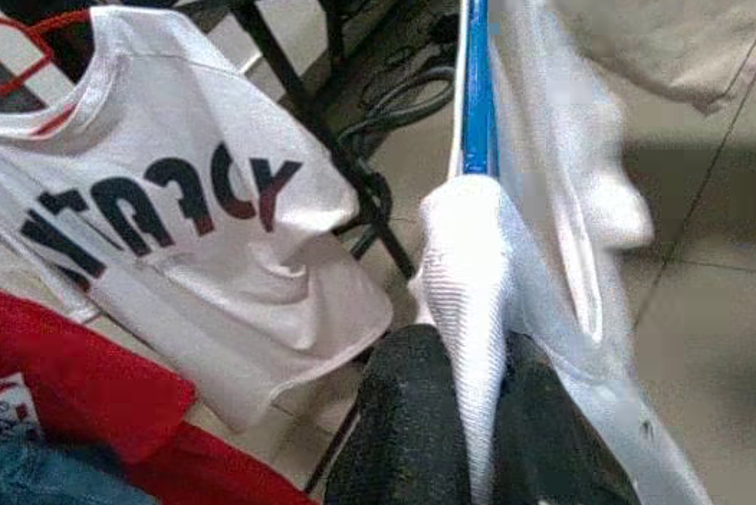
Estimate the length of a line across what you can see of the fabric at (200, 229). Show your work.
True size ~ 50.7 cm
Edges: (62, 99), (343, 363)
Apparent size = sqrt((343 - 62)**2 + (363 - 99)**2) = 386 px
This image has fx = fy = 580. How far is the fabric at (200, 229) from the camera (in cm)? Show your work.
Distance from the camera = focal length * true size / apparent size = 580 * 50.7 / 386 = 76.2 cm
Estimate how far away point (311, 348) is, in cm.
90.5
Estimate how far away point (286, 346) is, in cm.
88.5
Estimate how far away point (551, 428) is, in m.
0.064
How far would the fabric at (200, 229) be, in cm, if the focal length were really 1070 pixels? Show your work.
Distance from the camera = focal length * true size / apparent size = 1070 * 50.7 / 386 = 140.5 cm
